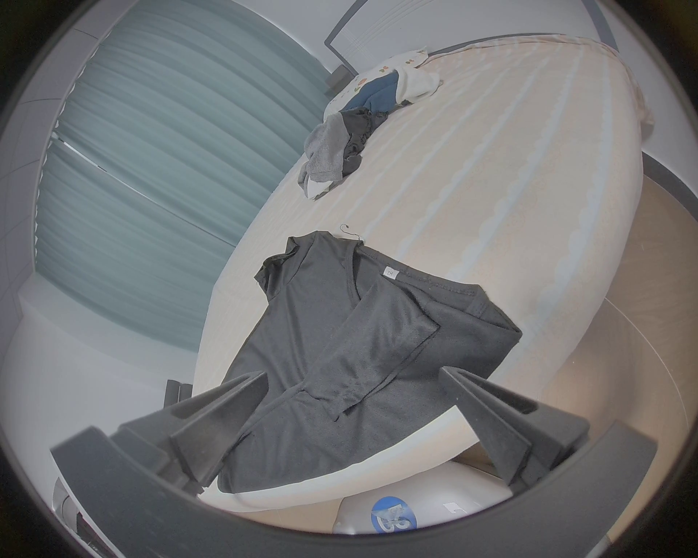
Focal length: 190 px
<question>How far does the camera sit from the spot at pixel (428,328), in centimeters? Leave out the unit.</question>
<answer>14.4</answer>
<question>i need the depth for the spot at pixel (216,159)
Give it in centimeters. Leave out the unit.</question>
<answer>114.6</answer>
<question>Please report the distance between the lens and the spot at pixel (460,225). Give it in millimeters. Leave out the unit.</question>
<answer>174</answer>
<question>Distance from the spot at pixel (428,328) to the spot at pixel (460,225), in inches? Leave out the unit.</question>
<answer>4.4</answer>
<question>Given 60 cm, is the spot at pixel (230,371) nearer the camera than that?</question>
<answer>yes</answer>
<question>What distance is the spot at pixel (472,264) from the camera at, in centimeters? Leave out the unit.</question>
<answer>15.1</answer>
